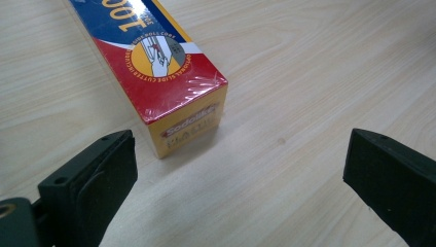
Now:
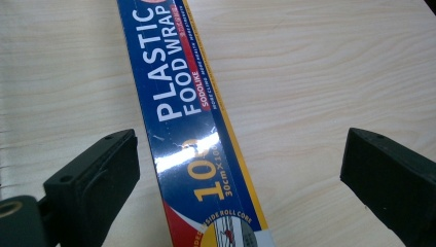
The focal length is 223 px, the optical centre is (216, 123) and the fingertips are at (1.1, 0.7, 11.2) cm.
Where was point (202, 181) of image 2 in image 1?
[124, 19]
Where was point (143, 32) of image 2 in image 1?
out of view
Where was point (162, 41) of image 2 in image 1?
out of view
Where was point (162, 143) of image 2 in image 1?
[85, 5]
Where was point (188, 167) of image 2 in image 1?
[110, 13]
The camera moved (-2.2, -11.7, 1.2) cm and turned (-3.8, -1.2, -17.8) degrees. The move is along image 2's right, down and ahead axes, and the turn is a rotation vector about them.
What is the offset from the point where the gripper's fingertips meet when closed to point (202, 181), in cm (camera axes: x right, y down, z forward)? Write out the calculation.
Match in image 1: (124, 19)
Lens distortion: small
With the camera's turn undone = (124, 19) rotated by (3.8, 1.2, 17.8) degrees = (165, -22)
Parallax in y = -22 - 181 = -203 px
Pixels from centre = -22 - 123 = -145 px
Depth = (focal length × move down - pixels from centre × move ahead) / parallax = (223 × (-11.7) - (-145) × 1.2) / (-203) = (-2609.1 - (-174)) / (-203) = -2435.1 / (-203) = 12.0 cm
Right of the camera = (x - centre x) × depth / focal length = (202 - 216) × 12.0 / 223 = -0.8 cm
Down from the camera = (y - centre y) × depth / focal length = (181 - 123) × 12.0 / 223 = 3.1 cm
Offset = (right, down, depth) - fingertips = (-0.8, 3.1, 12.0) - (1.1, 0.7, 11.2) = (-1.9, 2.4, 0.8) cm
Would the fingertips close on that exact spot? no
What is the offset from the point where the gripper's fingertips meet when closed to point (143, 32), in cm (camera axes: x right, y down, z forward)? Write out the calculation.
Match in image 1: out of view, so can't triangulate
Estimated depth ≈ 14.7 cm
Right of the camera = (x - centre x) × depth / focal length = (143 - 216) × 14.7 / 223 = -4.8 cm
Down from the camera = (y - centre y) × depth / focal length = (32 - 123) × 14.7 / 223 = -6.0 cm
Offset = (right, down, depth) - fingertips = (-4.8, -6.0, 14.7) - (1.1, 0.7, 11.2) = (-5.9, -6.7, 3.5) cm
Would the fingertips close on that exact spot? no
